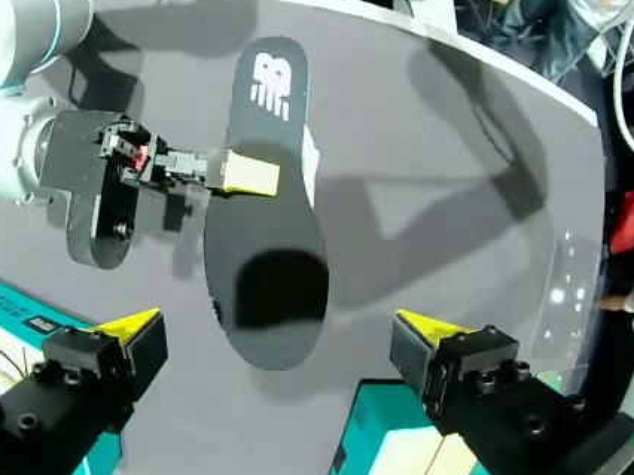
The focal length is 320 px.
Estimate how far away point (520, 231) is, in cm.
48.2
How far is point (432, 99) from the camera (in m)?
0.487
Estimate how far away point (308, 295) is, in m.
0.218
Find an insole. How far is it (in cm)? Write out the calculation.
Location: (267, 206)
Endpoints: (206, 210), (313, 199)
Apparent span = √((313 − 206)² + (210 − 199)²) = 108 px
Actual span ≈ 7.6 cm
Distance from the camera = focal length × actual span / apparent span = 320 × 7.6 / 108 = 22.5 cm
